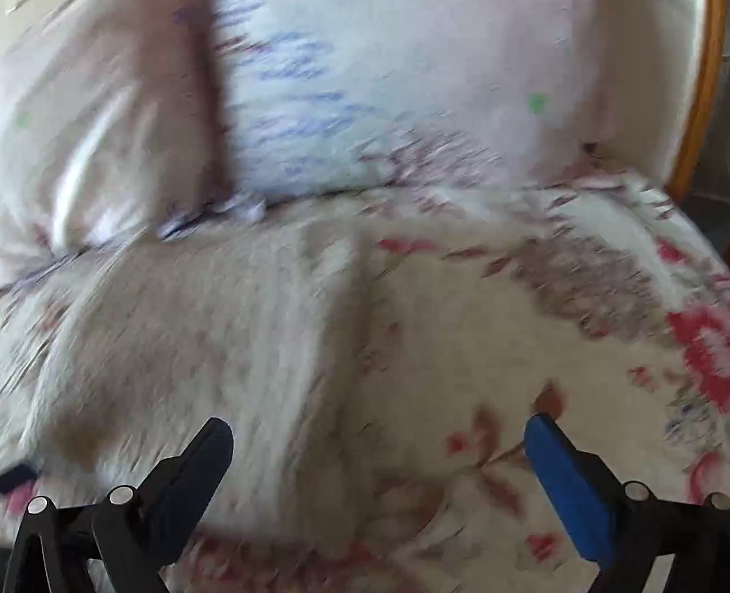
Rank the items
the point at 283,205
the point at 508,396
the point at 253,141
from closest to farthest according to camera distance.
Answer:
the point at 508,396 < the point at 253,141 < the point at 283,205

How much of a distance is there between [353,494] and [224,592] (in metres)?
0.09

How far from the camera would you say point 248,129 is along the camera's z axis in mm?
286

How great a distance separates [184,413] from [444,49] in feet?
0.98

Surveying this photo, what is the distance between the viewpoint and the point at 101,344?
0.522 feet

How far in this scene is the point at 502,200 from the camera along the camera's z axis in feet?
1.07

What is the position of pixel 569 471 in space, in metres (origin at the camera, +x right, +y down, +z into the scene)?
(0.052, 0.044, 0.071)

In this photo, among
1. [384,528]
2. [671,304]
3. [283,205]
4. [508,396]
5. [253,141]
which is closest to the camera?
[384,528]

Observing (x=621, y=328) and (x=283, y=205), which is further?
(x=283, y=205)

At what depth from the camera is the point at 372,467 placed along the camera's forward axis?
16.1cm

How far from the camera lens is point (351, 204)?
1.085 ft

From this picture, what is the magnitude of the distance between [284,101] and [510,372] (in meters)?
0.27

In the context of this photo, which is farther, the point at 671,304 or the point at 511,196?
the point at 511,196

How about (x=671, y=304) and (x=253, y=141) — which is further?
(x=253, y=141)

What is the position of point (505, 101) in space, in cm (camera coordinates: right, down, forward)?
(11.5, -16.6, 24.7)

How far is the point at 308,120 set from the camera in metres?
0.28

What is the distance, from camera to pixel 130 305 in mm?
184

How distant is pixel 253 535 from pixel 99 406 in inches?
4.05

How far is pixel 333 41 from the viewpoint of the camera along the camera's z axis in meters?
0.23

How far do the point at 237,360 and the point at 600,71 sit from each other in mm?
388

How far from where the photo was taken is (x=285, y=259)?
21.7 cm

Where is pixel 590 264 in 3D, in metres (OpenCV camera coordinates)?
(0.195, -0.031, 0.260)

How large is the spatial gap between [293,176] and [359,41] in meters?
0.14
